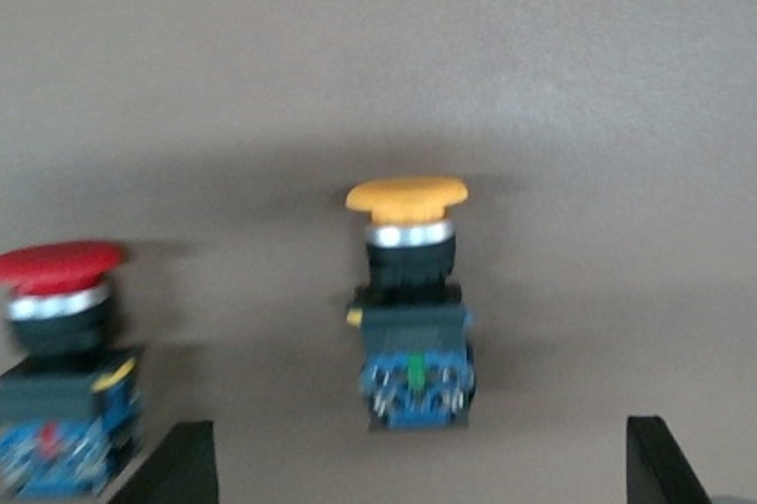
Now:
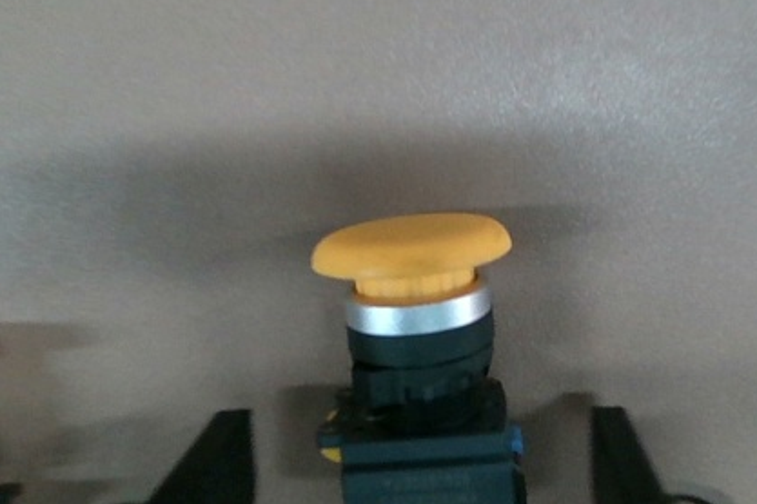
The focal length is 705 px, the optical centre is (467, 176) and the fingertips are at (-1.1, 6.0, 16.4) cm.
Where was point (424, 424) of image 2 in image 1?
[411, 298]
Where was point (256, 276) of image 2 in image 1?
[307, 213]
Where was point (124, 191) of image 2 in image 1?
[218, 159]
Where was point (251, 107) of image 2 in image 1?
[302, 104]
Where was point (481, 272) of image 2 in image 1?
[449, 210]
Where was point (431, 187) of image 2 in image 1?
[419, 160]
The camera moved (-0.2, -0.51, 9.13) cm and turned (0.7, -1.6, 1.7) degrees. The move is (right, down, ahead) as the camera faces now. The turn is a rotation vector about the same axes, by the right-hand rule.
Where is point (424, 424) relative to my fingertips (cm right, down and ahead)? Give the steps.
Same point in image 1: (411, 298)
Lens distortion: small
With the camera's turn undone = (411, 298) rotated by (-0.7, 1.6, -1.7) degrees = (434, 308)
Disparity in y = 308 - 424 = -116 px
Pixels from centre = 308 - 176 = 132 px
Depth = (focal length * move down - pixels from centre * move ahead) / disparity = (705 * (-0.51) - 132 * 9.13) / (-116) = (-359.55 - 1205.16) / (-116) = -1564.71 / (-116) = 13.5 cm
Right of the camera = (x - centre x) * depth / focal length = (424 - 467) * 13.5 / 705 = -0.8 cm
Down from the camera = (y - centre y) * depth / focal length = (424 - 176) * 13.5 / 705 = 4.7 cm
From the fingertips = (right, down, depth) - fingertips = (-0.8, 4.7, 13.5) - (-1.1, 6.0, 16.4) = (0.3, -1.3, -2.9) cm
Would the fingertips close on that exact spot? maybe
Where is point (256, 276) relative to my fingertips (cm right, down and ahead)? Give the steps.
Same point in image 1: (307, 213)
Lens distortion: small
With the camera's turn undone = (307, 213) rotated by (-0.7, 1.6, -1.7) degrees = (329, 226)
Disparity in x = 329 - 256 = 73 px
Pixels from centre = 329 - 467 = -138 px
Depth = (focal length * move right - pixels from centre * move ahead) / disparity = (705 * (-0.2) - (-138) * 9.13) / 73 = (-141 - (-1259.94)) / 73 = 1118.94 / 73 = 15.3 cm
Right of the camera = (x - centre x) * depth / focal length = (256 - 467) * 15.3 / 705 = -4.6 cm
Down from the camera = (y - centre y) * depth / focal length = (276 - 176) * 15.3 / 705 = 2.2 cm
From the fingertips = (right, down, depth) - fingertips = (-4.6, 2.2, 15.3) - (-1.1, 6.0, 16.4) = (-3.5, -3.8, -1.1) cm
Would the fingertips close on that exact spot? no
